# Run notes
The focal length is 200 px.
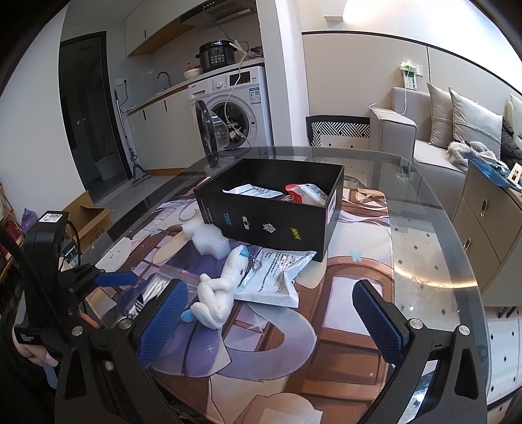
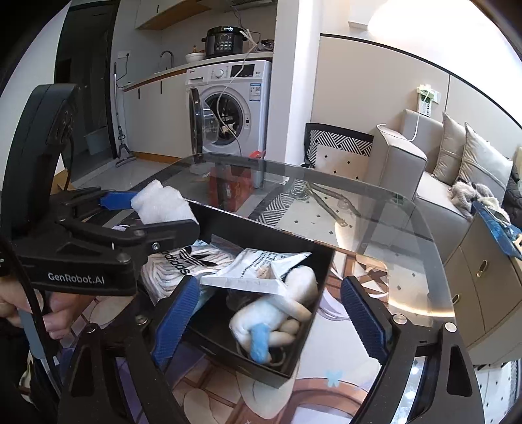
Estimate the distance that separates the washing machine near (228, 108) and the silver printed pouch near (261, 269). ~118.0cm
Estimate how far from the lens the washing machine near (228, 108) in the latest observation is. ~104.4cm
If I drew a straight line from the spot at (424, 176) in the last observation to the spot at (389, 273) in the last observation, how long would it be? ~105.9cm
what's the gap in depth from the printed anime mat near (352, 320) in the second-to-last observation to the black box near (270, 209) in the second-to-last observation ~5.2cm
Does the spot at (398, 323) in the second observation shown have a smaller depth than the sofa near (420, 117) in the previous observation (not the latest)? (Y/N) Y
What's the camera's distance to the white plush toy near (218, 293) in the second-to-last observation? ~17.1cm
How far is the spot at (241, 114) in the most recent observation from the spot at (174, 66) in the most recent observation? ~149.4cm
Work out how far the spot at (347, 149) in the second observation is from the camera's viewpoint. ~141.3cm
